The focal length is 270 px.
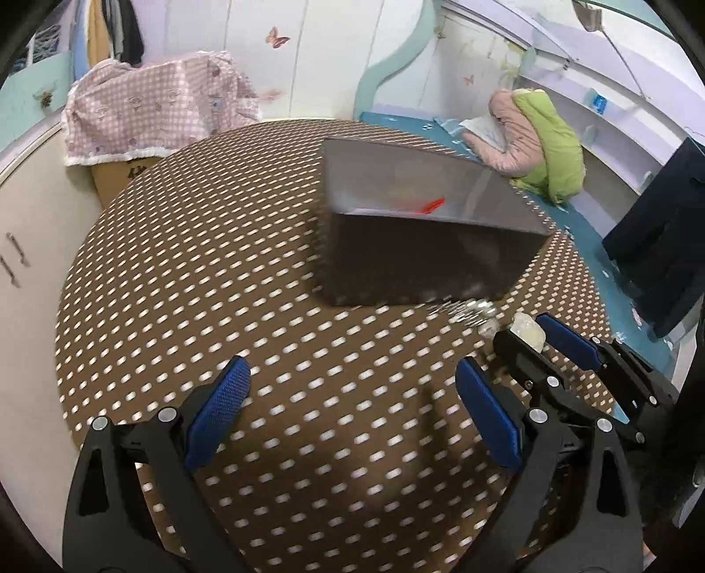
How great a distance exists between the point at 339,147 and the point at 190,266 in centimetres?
13.0

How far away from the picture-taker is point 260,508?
8.3cm

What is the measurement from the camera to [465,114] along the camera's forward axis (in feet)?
4.890

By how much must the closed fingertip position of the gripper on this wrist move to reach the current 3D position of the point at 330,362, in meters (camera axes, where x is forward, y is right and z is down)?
(0.007, -0.011, 0.006)

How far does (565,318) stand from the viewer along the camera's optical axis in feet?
0.617

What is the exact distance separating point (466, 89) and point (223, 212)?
1891mm

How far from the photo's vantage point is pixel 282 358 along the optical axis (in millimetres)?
134

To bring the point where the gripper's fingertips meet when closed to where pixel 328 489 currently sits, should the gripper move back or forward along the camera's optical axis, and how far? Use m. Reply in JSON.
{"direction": "back", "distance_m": 0.036}

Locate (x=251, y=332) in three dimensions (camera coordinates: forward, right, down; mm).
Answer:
(140, -56, 26)

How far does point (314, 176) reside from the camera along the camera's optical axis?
0.257m

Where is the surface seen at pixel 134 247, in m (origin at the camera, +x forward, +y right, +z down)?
(0.163, -0.175, -0.030)

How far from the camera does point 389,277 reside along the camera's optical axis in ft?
0.463

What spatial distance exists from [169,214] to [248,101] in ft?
3.771

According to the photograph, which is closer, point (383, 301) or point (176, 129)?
point (383, 301)

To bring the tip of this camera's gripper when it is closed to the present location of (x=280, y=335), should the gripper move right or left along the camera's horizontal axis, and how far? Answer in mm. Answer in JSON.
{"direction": "left", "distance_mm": 39}

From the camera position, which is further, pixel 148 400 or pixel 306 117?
pixel 306 117

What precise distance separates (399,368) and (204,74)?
1.127m

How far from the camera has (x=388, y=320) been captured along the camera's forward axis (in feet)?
0.526

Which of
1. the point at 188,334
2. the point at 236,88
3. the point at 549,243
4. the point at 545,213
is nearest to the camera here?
the point at 188,334

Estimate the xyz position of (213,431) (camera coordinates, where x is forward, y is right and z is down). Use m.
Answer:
(0.073, -0.047, 0.050)

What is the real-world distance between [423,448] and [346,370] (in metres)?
0.057

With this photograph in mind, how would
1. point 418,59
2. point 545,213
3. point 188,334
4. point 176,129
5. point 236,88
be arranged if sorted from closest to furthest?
point 188,334 → point 545,213 → point 176,129 → point 236,88 → point 418,59

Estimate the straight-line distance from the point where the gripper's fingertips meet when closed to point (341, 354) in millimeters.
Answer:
12

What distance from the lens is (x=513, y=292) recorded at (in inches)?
7.75

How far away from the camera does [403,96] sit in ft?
4.411

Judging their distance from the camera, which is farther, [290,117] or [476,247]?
[290,117]

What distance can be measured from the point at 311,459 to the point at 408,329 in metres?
0.092
